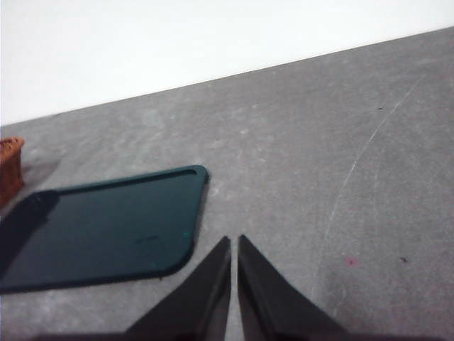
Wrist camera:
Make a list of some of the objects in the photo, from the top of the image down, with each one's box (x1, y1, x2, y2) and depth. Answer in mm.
1. brown wicker basket: [0, 136, 24, 207], 468 mm
2. dark green tray: [0, 166, 208, 293], 337 mm

